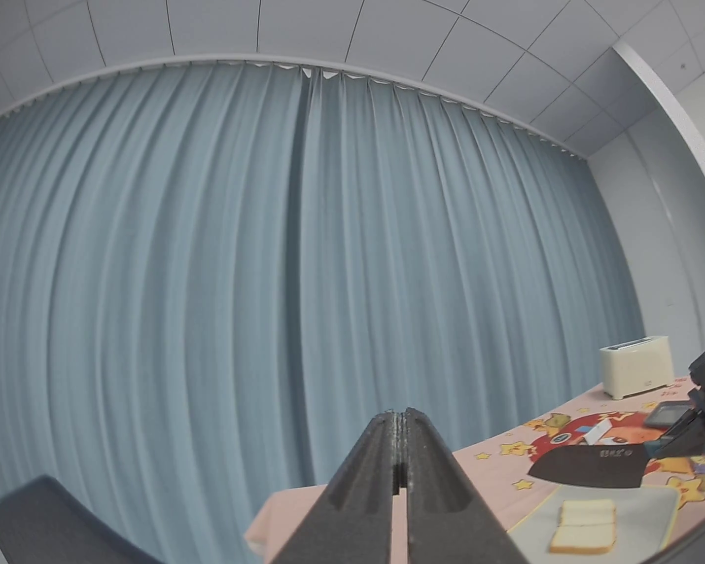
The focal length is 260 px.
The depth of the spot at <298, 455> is 853 mm.
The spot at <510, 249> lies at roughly 1335 mm from the camera.
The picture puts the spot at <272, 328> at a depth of 957 mm.
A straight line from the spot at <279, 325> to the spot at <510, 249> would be 1308 mm long.
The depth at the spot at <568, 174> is 1864 mm.
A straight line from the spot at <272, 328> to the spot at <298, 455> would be 491 mm long.
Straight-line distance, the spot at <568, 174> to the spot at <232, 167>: 2810 mm.
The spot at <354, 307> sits 1052 mm from the camera.
